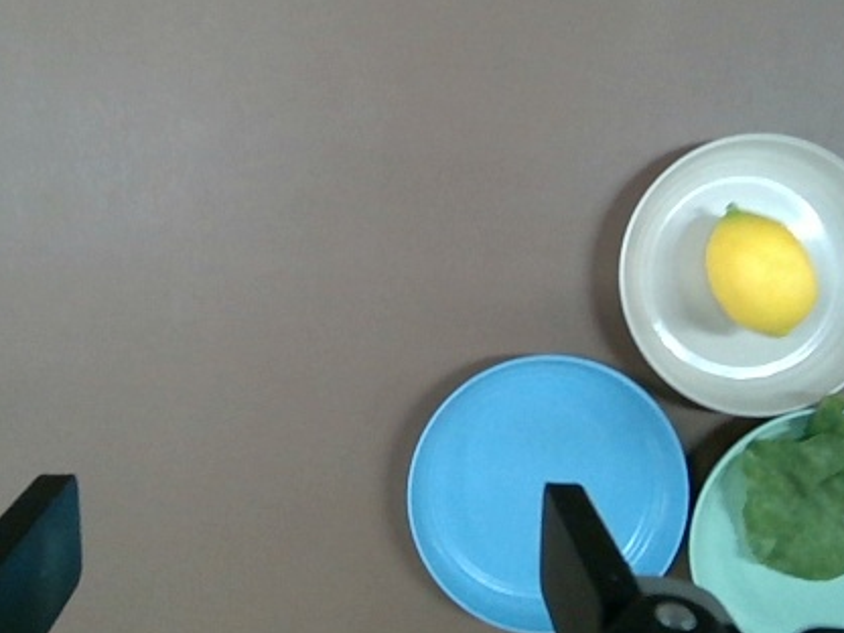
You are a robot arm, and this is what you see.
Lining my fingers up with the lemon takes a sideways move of 0.270 metres to the right.
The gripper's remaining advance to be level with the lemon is 0.343 metres.
